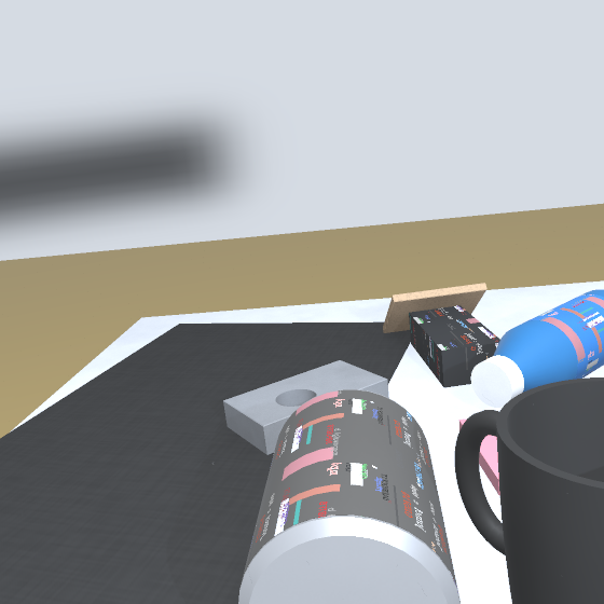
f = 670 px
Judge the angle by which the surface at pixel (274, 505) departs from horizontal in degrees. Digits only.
41
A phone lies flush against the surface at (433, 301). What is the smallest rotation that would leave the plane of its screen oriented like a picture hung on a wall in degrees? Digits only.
51
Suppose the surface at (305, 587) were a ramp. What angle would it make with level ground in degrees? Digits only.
90
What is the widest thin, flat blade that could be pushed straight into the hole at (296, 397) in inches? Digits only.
1.1
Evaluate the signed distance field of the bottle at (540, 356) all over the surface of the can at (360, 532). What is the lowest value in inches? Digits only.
4.3
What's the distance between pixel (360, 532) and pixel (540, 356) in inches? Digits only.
9.8
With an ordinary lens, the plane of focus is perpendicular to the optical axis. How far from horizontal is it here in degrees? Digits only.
75
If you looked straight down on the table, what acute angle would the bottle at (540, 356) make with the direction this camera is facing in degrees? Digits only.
52
